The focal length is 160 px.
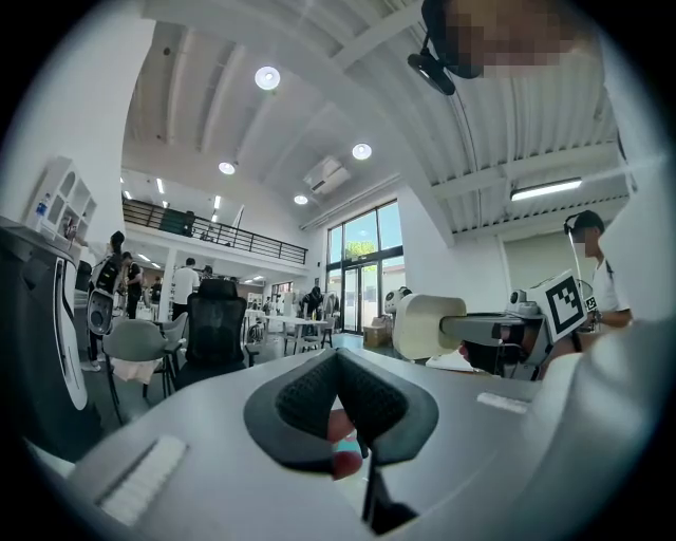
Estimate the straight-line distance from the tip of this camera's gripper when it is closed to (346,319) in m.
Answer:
5.618

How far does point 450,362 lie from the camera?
1.092 m

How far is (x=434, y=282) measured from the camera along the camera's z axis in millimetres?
3363

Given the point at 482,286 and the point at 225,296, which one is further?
the point at 482,286

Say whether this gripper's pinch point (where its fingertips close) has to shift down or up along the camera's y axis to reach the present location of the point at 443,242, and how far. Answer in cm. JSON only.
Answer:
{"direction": "up", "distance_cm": 68.6}

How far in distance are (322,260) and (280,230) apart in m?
2.291

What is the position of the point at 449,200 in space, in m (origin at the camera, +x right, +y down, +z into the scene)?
(1.780, -1.091, 2.091)

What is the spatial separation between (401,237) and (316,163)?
382.6 cm

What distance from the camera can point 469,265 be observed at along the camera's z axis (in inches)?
112.66

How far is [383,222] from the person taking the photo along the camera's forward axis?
198.86 inches

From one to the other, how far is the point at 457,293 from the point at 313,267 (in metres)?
5.431

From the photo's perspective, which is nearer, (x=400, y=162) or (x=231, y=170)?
(x=400, y=162)

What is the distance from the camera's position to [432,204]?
6.517ft

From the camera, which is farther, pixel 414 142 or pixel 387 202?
pixel 387 202

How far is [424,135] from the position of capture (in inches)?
46.84

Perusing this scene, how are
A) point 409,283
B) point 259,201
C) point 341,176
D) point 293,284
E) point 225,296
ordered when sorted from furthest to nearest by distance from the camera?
point 293,284, point 259,201, point 341,176, point 409,283, point 225,296

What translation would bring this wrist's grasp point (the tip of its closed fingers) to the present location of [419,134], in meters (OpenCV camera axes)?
(0.814, -1.386, 1.076)

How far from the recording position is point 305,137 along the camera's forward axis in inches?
156.18

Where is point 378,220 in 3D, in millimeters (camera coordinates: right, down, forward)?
(1424, -1664, 5183)

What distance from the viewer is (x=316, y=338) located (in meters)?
2.336

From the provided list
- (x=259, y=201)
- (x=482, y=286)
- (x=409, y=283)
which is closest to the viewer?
(x=482, y=286)

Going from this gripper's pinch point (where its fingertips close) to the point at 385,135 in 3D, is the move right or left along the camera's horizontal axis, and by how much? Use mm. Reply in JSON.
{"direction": "right", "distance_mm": 404}

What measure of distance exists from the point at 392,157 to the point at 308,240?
6458 mm

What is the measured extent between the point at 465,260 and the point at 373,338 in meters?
2.799

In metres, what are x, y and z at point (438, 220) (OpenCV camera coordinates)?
(1.722, -0.826, 2.354)

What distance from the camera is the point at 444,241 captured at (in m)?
3.326

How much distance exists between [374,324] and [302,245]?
4989 millimetres
